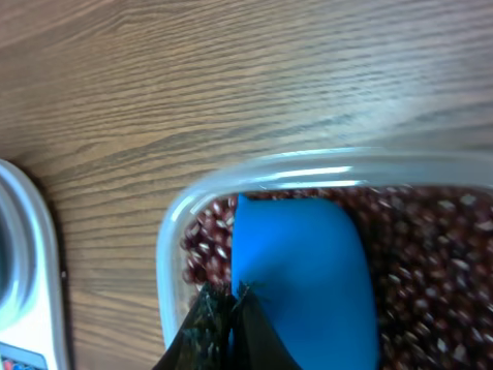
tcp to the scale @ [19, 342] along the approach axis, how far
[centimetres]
About 12.7 centimetres along the axis.
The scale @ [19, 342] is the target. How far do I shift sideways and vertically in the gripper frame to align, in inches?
Go 7.3 inches to the left and 6.7 inches down.
